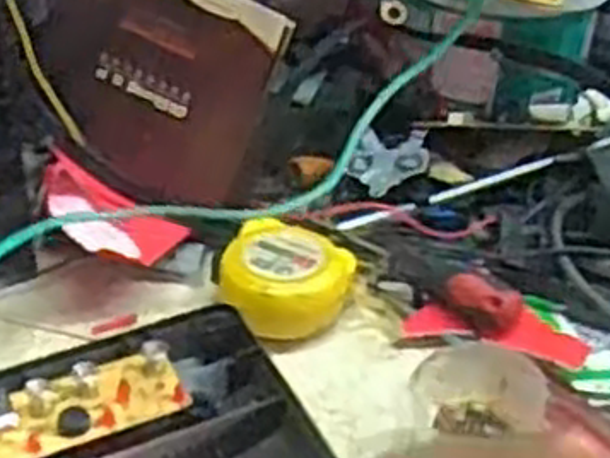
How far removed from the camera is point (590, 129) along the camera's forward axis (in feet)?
2.336

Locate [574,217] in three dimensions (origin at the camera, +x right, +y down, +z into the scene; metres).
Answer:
(0.151, -0.006, 0.653)

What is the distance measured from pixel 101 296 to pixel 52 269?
3.6 centimetres

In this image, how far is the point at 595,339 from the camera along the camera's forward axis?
25.09 inches

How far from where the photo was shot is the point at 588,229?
0.646m

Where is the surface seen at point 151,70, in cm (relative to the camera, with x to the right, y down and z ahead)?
(-8.7, -9.0, 68.3)

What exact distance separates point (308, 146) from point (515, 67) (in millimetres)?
139

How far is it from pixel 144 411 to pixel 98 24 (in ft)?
0.809

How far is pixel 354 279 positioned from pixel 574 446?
0.833 feet

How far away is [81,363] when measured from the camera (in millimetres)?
562

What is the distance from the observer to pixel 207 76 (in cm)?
67.5

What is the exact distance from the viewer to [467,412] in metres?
0.582

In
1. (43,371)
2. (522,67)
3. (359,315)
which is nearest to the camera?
(43,371)

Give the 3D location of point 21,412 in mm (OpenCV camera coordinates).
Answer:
(-125, 81, 538)

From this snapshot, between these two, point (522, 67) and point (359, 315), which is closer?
point (359, 315)

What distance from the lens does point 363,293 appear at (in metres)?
0.658

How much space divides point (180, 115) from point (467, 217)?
176 millimetres

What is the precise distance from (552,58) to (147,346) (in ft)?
1.085

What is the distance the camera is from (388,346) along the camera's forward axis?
0.632m

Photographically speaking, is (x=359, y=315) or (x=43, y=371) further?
(x=359, y=315)

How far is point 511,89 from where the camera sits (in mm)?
730

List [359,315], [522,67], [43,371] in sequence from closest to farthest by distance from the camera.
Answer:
[43,371]
[359,315]
[522,67]
